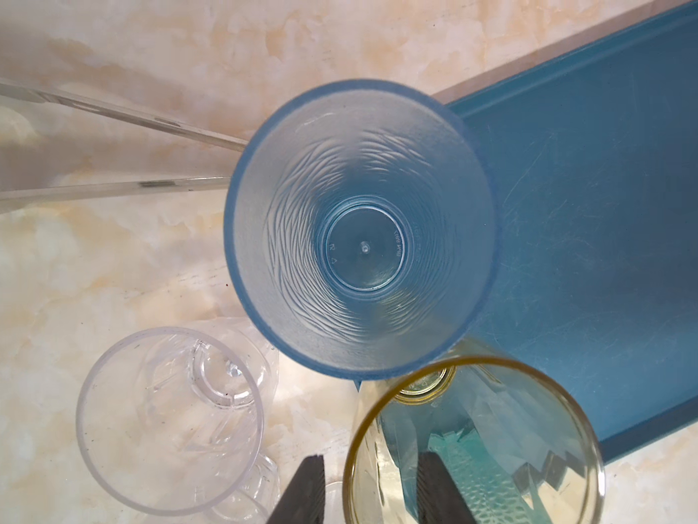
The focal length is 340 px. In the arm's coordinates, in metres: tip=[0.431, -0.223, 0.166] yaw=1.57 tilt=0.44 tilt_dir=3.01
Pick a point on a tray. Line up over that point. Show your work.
Tray: at (666, 290)
Where the gripper would land: (363, 444)
Error right in the image: about 0.237 m
Error up in the image: about 0.043 m
Image right, in the arm's axes = (cos(yaw), sin(yaw)) = (cos(1.57), sin(1.57)) = (0.001, 1.000)
Image up, in the arm's axes = (-sin(yaw), cos(yaw)) = (-1.000, 0.001)
Move = error right * image right + error up * image up = 0.237 * (0.001, 1.000) + 0.043 * (-1.000, 0.001) = (-0.043, 0.237) m
Goal = tip + move = (0.431, -0.223) + (-0.043, 0.237) = (0.388, 0.014) m
Distance to move = sqrt((-0.043)^2 + 0.237^2) = 0.241 m
Lined up before moving (within 0.02 m)? 0.241 >= 0.02, so no
